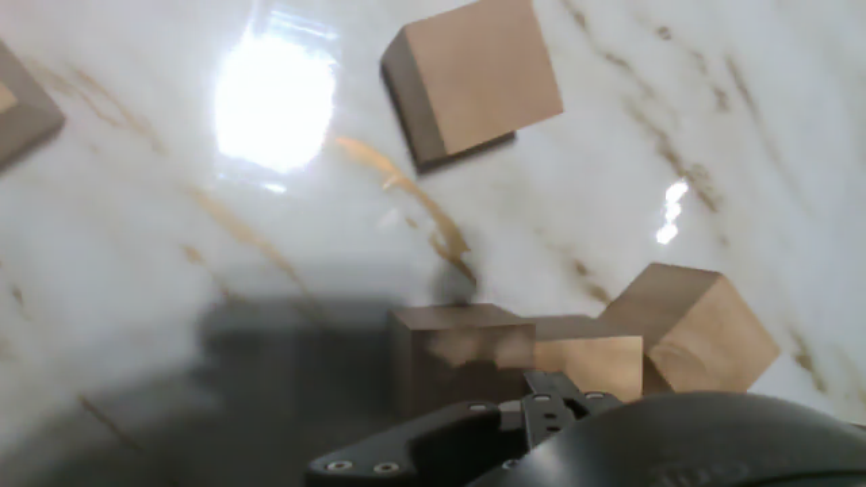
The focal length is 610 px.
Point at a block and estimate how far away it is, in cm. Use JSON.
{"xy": [467, 69], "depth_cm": 26.3}
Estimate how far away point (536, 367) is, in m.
0.286
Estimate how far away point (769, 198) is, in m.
0.381
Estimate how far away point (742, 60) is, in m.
0.368
